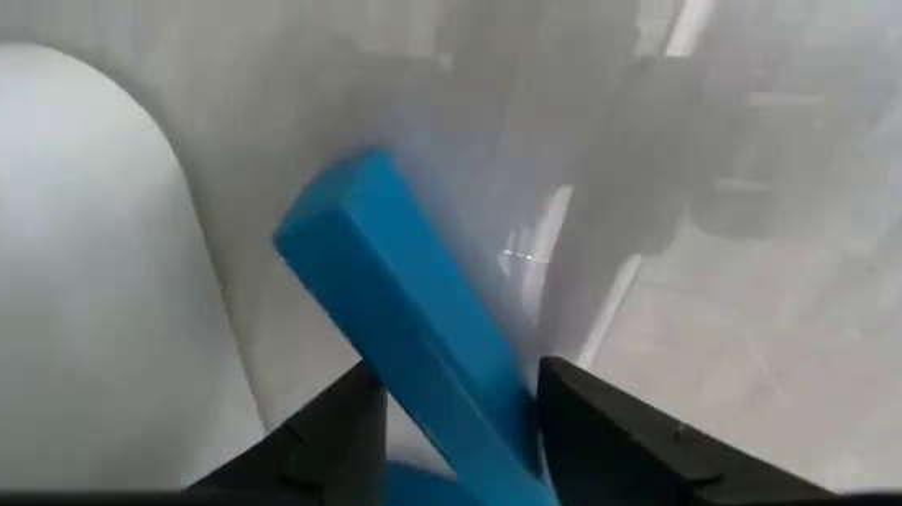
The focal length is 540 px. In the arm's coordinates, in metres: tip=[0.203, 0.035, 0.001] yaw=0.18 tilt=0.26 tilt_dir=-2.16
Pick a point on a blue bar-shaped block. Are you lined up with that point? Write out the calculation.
Blue bar-shaped block: at (413, 304)
Spot straight below the gripper: (456, 388)
Gap right in the picture ≈ -0.007 m
Gap up in the picture ≈ 0.027 m
Picture right, in the arm's axes = (cos(yaw), sin(yaw)) = (cos(0.18), sin(0.18)) = (0.984, 0.179)
Picture up, in the arm's axes = (-sin(yaw), cos(yaw)) = (-0.179, 0.984)
Move = gap right * picture right + gap up * picture up = -0.007 * (0.984, 0.179) + 0.027 * (-0.179, 0.984) = (-0.012, 0.025) m
New position = tip + move = (0.203, 0.035) + (-0.012, 0.025) = (0.191, 0.060) m
Length of the move = sqrt((-0.012)^2 + 0.025^2) = 0.028 m
Lined up (within 0.02 m)? 0.028 >= 0.02, so no
